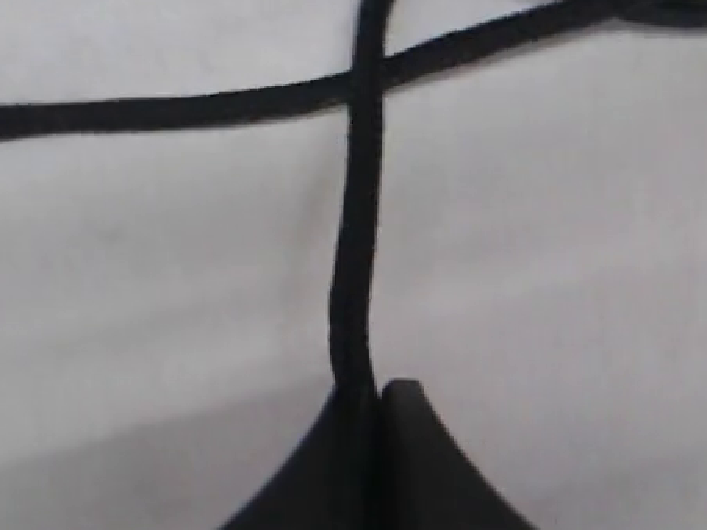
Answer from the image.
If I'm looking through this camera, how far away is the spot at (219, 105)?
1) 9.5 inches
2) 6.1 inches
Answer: 2
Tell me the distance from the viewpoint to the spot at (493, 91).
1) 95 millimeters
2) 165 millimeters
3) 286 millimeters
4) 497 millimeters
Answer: 2
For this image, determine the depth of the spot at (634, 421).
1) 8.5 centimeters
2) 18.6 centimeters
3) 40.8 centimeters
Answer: 2
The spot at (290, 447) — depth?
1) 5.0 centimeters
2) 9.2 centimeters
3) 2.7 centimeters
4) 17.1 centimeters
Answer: 4
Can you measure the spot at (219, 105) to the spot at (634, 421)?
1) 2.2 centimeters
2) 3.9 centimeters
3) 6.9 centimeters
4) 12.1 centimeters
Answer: 4
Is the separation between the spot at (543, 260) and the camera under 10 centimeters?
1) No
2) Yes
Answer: 1
